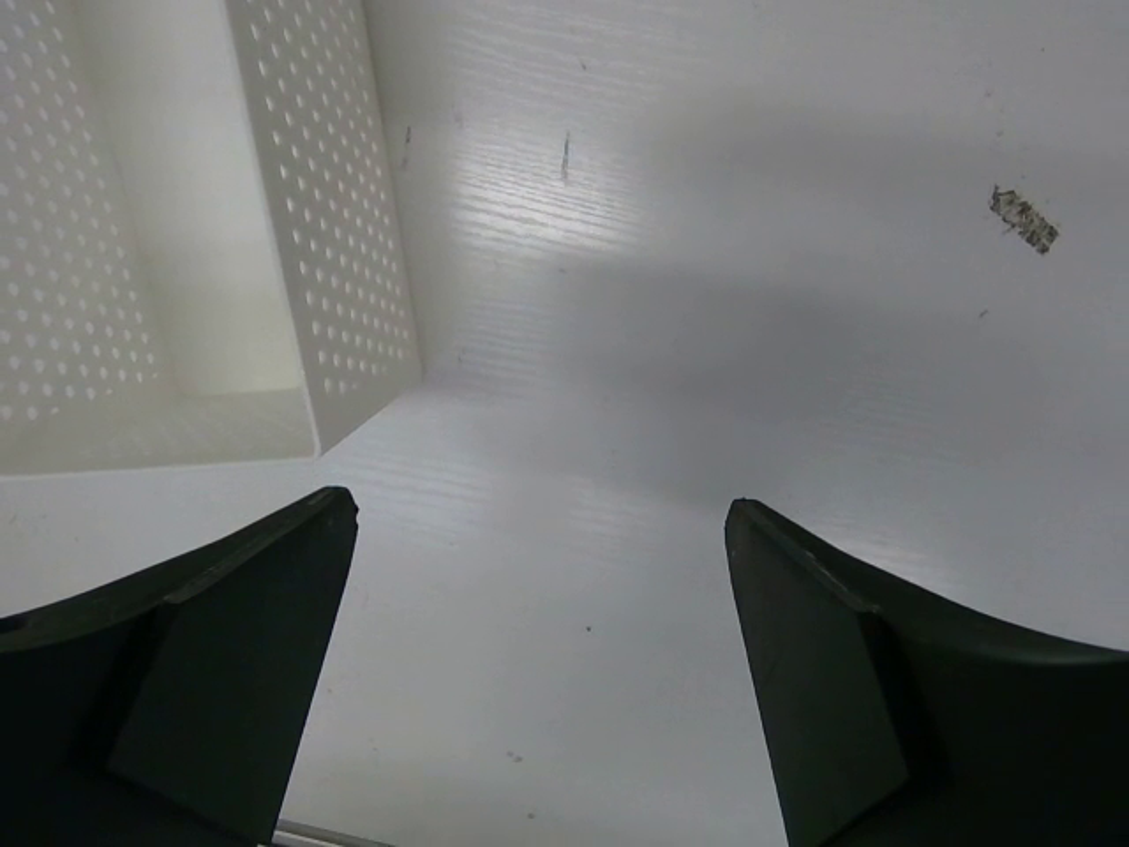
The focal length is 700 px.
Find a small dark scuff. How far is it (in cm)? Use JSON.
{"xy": [1016, 212], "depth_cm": 25.7}
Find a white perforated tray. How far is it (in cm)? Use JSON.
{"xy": [205, 300], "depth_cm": 30.3}
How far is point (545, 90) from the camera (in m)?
0.26
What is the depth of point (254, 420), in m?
0.26
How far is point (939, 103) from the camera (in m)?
0.25
